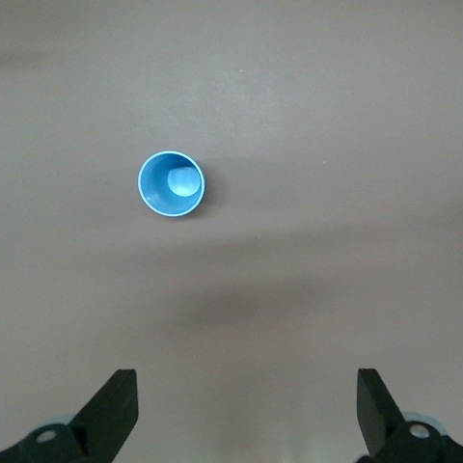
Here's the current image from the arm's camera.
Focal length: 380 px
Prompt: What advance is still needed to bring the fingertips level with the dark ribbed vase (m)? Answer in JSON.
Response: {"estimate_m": null}

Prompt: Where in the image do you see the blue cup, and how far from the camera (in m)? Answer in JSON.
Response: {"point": [171, 184], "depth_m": 0.544}

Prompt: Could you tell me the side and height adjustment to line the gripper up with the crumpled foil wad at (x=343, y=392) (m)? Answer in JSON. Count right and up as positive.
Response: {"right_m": null, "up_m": null}

